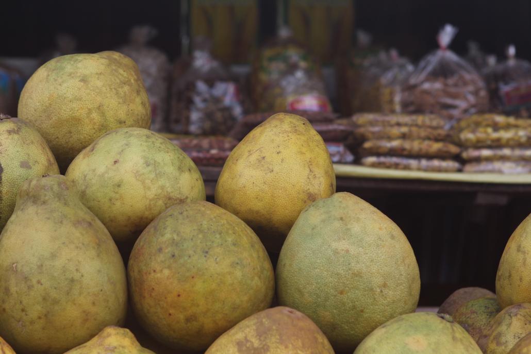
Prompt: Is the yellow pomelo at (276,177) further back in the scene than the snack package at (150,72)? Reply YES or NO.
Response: NO

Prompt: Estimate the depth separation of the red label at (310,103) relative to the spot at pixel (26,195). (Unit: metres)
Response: 0.94 meters more distance.

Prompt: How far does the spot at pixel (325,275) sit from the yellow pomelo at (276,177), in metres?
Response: About 0.14 meters, straight-line.

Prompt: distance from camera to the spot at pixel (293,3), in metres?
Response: About 2.30 meters.

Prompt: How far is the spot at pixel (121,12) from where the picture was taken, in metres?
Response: The depth is 2.28 meters.

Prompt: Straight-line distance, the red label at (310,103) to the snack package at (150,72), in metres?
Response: Close to 0.39 meters.

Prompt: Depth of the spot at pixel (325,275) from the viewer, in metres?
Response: About 1.06 meters from the camera.

